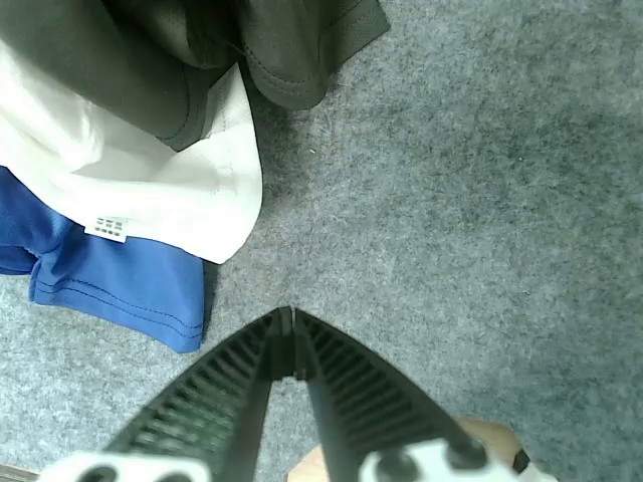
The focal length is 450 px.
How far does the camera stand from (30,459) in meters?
0.282

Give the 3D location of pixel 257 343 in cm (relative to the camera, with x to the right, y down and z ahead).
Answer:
(-1.6, 2.6, 11.7)

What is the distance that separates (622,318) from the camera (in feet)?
0.737

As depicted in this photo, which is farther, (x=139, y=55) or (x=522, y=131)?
(x=522, y=131)

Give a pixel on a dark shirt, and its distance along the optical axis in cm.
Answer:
(200, 50), 16.4 cm

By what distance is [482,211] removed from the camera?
0.226 m

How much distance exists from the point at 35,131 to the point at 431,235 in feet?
0.572

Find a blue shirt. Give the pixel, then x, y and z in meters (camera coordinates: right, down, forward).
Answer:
(121,285), at (-0.110, 0.024, 0.251)

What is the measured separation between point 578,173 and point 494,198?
0.130 ft

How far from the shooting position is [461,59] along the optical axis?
21.7 cm

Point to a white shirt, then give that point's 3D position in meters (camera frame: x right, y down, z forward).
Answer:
(151,191), at (-0.064, -0.019, 0.172)

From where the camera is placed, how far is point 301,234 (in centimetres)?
23.9

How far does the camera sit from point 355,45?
21.9 cm

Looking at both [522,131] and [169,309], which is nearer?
[522,131]

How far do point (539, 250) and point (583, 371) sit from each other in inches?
2.57

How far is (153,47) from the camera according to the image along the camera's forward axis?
15.3 centimetres

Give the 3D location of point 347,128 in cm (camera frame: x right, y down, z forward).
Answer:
(1.4, -5.8, 22.9)

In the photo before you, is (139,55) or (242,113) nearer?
(139,55)

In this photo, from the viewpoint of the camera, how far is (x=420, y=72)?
22.0 centimetres

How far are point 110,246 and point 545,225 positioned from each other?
226 mm
